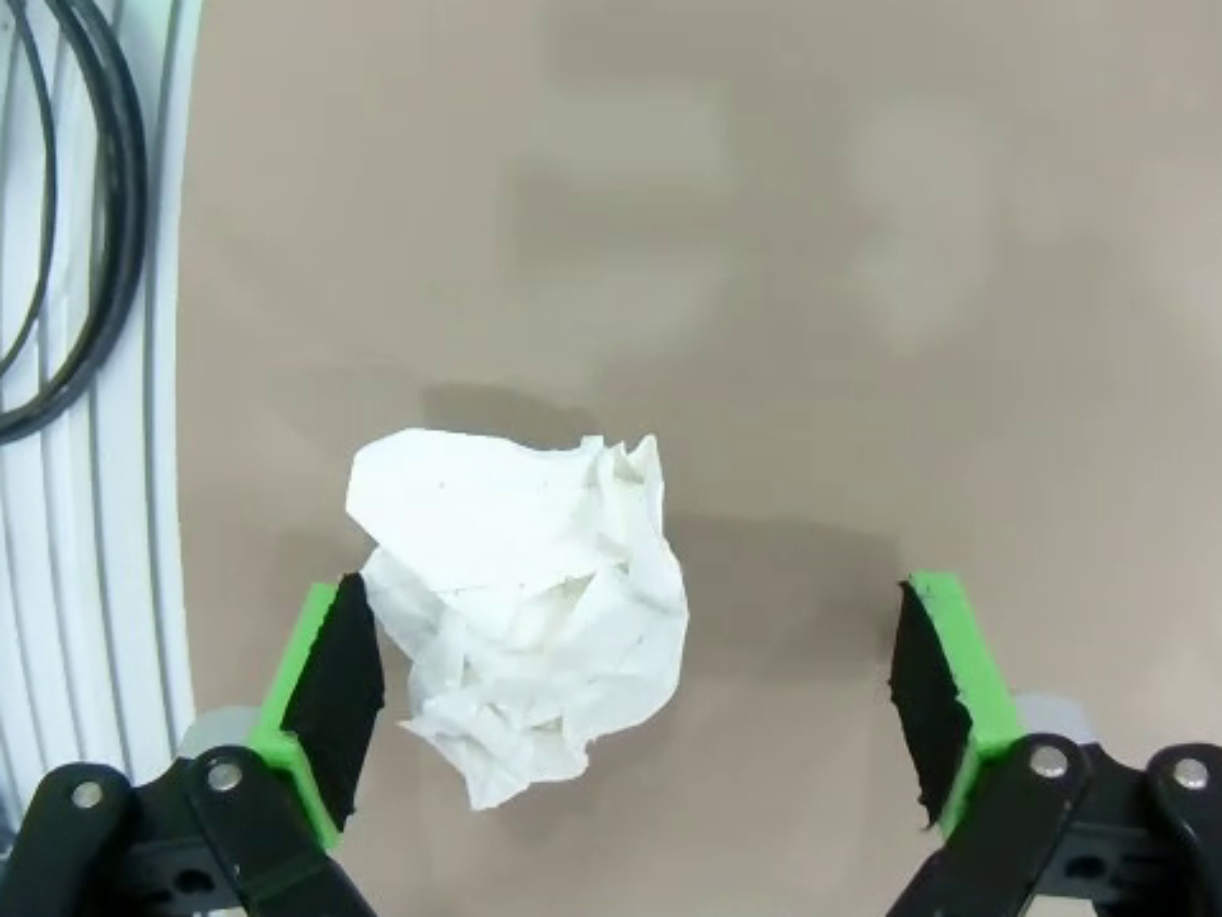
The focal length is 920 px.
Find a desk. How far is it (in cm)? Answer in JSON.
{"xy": [981, 90], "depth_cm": 13.4}
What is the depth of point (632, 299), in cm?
14.5
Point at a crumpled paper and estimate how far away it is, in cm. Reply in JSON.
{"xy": [528, 638], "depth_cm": 12.5}
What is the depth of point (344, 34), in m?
0.145
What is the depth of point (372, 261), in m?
0.149
